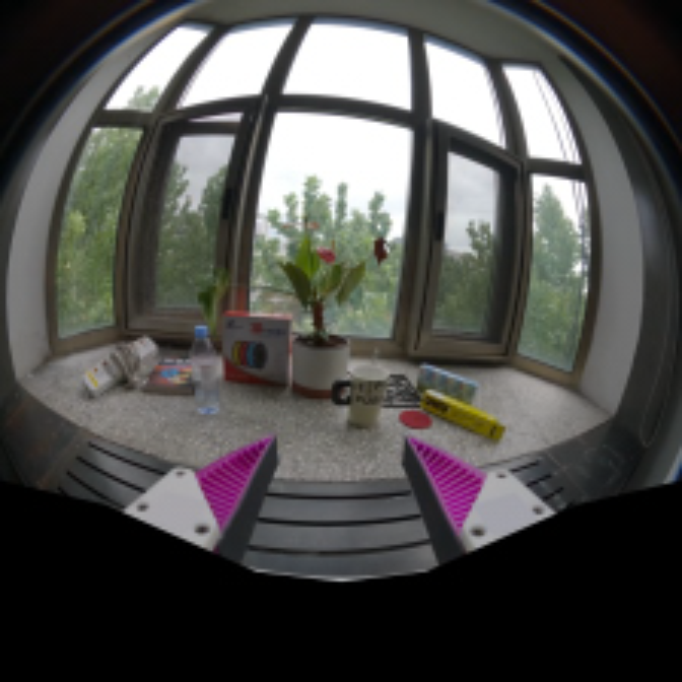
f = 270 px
The surface at x=214, y=214 and the surface at x=369, y=348: which of them is farther from the lens?
The surface at x=369, y=348
Is the separation between the potted plant at x=321, y=321 and the camera under 0.4m?
No
Guess how far the surface at x=412, y=242 is from the lens. [metres] No need to be exact.
Around 1.04m
Work out how far the surface at x=430, y=266 is from the camera's viewpoint. [metres] No need to be exact.
Around 0.99m
How far is the surface at x=449, y=354 from me, looking through this camera in metres? No need to be exact.
Around 1.11m
How far off is the surface at x=531, y=366 from whoever took this picture in metres? No need to be exact.
Around 1.12m
Estimate how far the surface at x=430, y=266 lies from the potted plant at x=321, y=321 in the physical scene. [metres] No need to be exact.
Around 0.53m
What's the distance to the surface at x=488, y=278 from the camera position in metres? No need to be exact.
Around 1.15m
